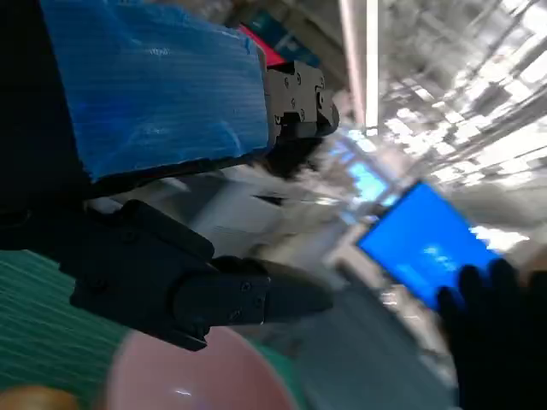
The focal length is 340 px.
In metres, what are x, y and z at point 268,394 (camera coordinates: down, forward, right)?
(0.191, 0.340, -0.004)

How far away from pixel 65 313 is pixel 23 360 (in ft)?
0.214

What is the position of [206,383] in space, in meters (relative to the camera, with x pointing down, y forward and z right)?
(0.181, 0.343, -0.068)

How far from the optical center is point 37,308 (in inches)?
12.51

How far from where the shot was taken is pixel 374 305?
1095 mm

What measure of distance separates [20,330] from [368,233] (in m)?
1.230

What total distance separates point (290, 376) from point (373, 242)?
87.9cm

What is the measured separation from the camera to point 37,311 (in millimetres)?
315

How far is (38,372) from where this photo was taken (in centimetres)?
27.5

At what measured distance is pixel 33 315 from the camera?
310 millimetres

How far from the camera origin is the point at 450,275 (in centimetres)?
130.3

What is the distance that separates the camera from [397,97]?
4687mm

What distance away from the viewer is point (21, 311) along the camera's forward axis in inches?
12.00

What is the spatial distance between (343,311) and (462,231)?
23.42 inches

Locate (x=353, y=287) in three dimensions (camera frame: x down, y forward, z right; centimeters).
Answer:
(26.4, 109.9, 26.6)

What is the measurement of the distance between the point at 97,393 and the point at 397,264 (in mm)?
1230

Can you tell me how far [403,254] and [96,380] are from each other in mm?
1232

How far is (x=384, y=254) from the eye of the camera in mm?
1343
